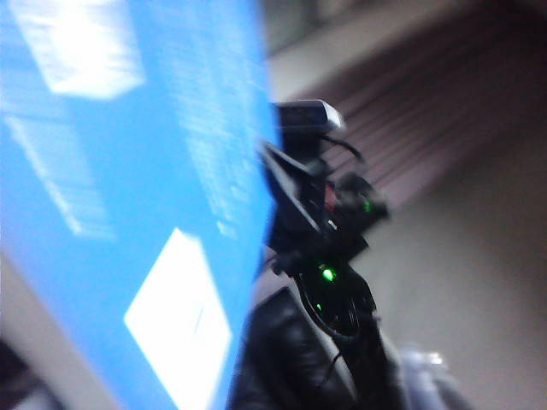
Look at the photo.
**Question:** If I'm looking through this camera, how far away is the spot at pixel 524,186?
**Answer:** Looks like 1.32 metres.

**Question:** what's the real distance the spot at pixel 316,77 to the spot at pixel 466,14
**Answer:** They're about 0.66 metres apart.

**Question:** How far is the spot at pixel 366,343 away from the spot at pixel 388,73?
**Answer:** Approximately 1.32 metres.

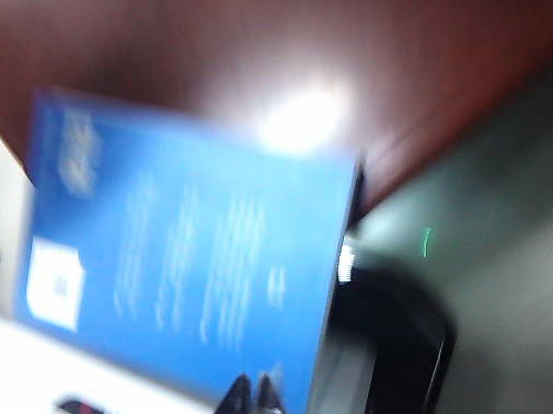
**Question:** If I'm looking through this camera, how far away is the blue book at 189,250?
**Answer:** Looks like 0.33 metres.

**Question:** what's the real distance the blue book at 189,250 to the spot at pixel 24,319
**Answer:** They're about 0.15 metres apart.

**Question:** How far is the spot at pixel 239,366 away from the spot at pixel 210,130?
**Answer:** Approximately 0.16 metres.

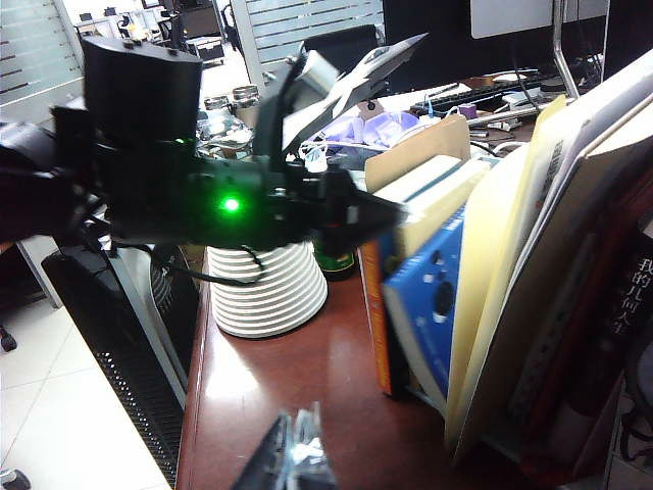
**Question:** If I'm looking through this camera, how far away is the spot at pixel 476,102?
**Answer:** Looks like 1.27 metres.

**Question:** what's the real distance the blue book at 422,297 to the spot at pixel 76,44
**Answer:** They're about 2.71 metres apart.

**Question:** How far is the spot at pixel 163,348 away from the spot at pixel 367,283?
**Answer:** Approximately 0.34 metres.

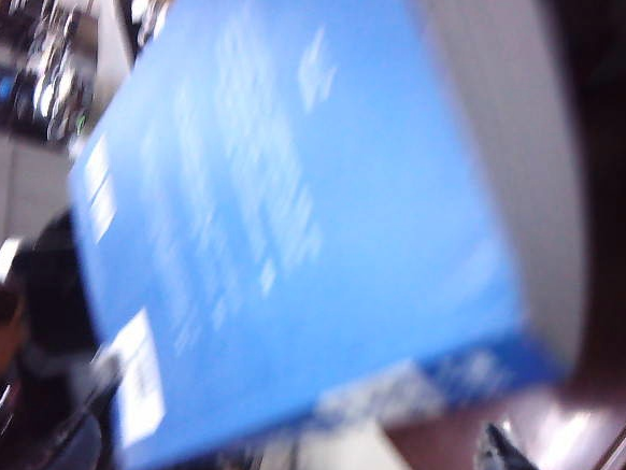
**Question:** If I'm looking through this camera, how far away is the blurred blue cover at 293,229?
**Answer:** Looks like 0.16 metres.

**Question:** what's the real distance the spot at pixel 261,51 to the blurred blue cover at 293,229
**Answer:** They're about 0.07 metres apart.

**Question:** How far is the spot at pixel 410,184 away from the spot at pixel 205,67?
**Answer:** Approximately 0.12 metres.

